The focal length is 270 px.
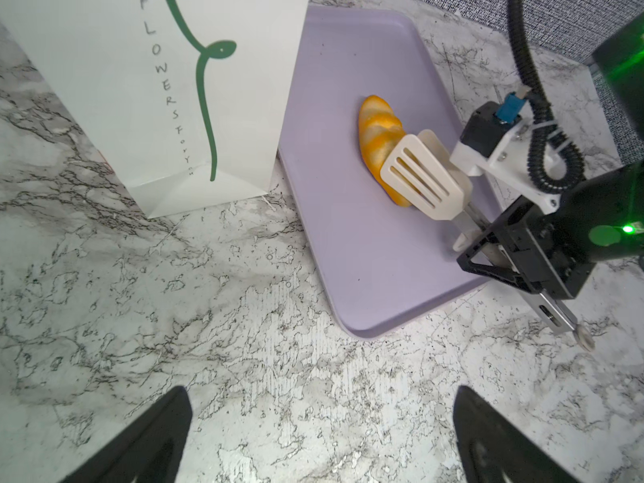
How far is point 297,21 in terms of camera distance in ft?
0.419

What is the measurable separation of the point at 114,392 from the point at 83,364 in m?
0.030

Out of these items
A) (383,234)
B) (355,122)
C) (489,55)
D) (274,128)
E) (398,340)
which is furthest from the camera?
(489,55)

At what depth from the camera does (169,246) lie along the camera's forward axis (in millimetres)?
235

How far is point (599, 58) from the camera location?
159 mm

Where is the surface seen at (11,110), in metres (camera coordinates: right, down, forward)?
(-0.260, -0.102, 0.227)

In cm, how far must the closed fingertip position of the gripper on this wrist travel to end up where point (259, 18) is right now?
15.1

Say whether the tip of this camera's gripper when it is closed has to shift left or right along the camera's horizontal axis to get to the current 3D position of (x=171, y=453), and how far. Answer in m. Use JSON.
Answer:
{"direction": "left", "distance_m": 0.045}

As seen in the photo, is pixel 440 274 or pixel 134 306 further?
pixel 440 274

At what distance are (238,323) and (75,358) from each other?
11.7cm

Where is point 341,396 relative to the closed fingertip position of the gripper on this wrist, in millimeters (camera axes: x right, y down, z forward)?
(20, 80, 153)

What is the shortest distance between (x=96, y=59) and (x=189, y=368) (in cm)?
19.6

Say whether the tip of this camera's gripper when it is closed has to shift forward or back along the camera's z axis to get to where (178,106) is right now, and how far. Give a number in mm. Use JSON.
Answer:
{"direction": "forward", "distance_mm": 57}

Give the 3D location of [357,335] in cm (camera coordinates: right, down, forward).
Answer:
(3.5, 8.6, 26.3)

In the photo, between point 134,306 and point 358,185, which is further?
point 358,185

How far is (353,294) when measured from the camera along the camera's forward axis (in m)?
0.274

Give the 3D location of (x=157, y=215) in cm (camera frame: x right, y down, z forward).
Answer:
(-14.4, -2.1, 23.5)

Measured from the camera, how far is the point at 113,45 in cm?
11.1

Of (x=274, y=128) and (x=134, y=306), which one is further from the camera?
(x=134, y=306)

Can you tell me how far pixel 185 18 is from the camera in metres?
0.114

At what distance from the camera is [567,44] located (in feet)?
1.893

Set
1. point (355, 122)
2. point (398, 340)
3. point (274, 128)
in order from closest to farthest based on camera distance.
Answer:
point (274, 128) < point (398, 340) < point (355, 122)

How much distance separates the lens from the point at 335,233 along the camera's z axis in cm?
28.7

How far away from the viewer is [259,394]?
0.741ft

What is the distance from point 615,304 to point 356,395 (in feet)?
1.415

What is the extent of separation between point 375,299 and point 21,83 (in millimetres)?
368

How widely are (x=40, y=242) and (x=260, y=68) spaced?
21.5cm
